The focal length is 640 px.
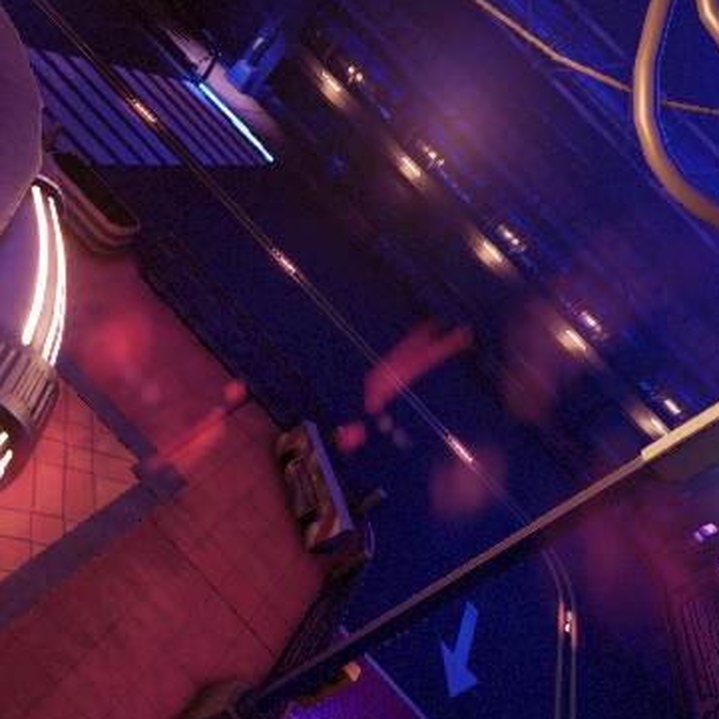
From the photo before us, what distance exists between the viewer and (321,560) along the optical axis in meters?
11.6

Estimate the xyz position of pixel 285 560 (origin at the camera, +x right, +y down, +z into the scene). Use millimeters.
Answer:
(-1331, 3561, 10865)

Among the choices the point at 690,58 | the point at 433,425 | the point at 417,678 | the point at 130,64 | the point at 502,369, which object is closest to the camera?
the point at 417,678

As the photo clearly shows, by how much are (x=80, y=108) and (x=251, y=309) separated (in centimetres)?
743

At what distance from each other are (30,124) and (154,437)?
746 cm

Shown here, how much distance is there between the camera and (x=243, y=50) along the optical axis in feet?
97.8

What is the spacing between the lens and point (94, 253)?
42.3 ft

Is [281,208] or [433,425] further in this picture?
[281,208]

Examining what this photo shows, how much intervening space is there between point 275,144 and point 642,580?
2212cm

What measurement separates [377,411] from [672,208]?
16.3 m

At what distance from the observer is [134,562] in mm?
8584

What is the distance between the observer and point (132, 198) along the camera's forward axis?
16018 millimetres

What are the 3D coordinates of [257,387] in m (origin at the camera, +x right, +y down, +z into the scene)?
(-2.31, 0.66, 13.93)

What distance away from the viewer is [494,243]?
28650mm

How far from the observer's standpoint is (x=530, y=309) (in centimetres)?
2842

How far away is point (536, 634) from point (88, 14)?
961 inches

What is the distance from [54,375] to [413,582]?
451 inches

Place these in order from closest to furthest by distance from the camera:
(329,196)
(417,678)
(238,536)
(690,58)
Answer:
(238,536) → (417,678) → (329,196) → (690,58)

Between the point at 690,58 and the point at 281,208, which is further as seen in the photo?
the point at 690,58

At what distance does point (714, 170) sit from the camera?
949 inches

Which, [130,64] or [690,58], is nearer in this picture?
[130,64]

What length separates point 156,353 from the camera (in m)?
12.2

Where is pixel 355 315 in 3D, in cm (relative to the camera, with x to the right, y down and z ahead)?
(-26, -136, 2136)
